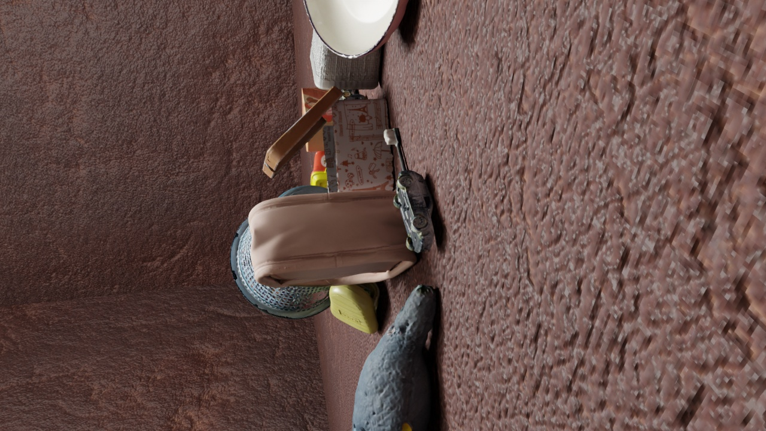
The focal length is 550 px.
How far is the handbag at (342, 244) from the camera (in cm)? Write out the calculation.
Edges: (250, 244), (406, 236)
Physical size ≈ 20.5 cm
Size in pixels = √((406 − 250)² + (244 − 236)²) = 156 px
Distance from the camera = focal length × physical size ÷ size in pixels = 550 × 20.5 ÷ 156 = 72.3 cm
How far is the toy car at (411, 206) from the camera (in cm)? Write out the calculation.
Edges: (403, 170), (428, 250)
Physical size ≈ 8.6 cm
Size in pixels = √((428 − 403)² + (250 − 170)²) = 84 px
Distance from the camera = focal length × physical size ÷ size in pixels = 550 × 8.6 ÷ 84 = 56.3 cm
